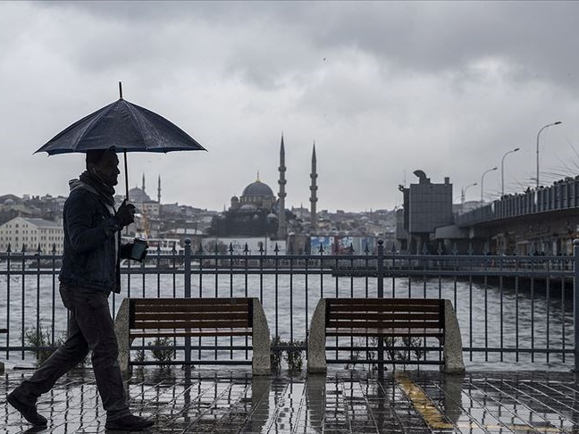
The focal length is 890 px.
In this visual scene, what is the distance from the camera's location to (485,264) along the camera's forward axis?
36.8 feet

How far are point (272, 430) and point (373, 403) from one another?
1.62 metres

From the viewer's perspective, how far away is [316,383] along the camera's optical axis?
32.0ft

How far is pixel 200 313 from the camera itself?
10149 mm

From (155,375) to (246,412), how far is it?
8.42 ft

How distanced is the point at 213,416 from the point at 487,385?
3.45 metres

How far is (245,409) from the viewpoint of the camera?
818 cm

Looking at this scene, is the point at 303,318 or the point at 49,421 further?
the point at 303,318

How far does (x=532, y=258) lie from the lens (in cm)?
1115

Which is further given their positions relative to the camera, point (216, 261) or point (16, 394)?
point (216, 261)

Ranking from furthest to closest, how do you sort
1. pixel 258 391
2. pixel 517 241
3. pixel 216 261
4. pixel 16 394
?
pixel 517 241, pixel 216 261, pixel 258 391, pixel 16 394

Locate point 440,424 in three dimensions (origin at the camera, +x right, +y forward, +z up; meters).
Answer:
(1.27, 7.48, -1.74)

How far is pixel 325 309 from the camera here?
34.1 ft

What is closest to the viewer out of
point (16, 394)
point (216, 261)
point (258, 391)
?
point (16, 394)

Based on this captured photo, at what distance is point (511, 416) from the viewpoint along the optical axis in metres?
7.90

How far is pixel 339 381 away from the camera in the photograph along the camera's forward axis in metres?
9.91

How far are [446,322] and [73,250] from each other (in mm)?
5055

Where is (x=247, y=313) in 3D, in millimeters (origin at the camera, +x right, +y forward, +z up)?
(-490, 10290, -1119)

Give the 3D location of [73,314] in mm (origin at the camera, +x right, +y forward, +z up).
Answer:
(-1755, 7252, -796)

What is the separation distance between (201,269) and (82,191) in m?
4.48

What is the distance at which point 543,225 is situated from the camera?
61670 millimetres

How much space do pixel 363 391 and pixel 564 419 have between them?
7.14 ft
